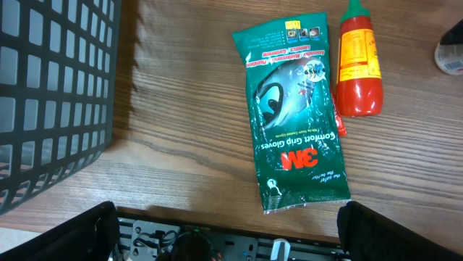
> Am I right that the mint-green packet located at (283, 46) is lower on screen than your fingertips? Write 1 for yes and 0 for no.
0
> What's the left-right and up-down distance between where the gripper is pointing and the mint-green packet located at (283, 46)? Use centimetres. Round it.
7 cm to the right, 3 cm up
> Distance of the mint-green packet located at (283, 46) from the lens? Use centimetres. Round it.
34 cm
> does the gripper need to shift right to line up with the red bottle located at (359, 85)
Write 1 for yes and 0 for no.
1
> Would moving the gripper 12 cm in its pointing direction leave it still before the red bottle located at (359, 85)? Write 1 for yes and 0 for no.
1
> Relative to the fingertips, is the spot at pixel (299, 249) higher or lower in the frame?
lower
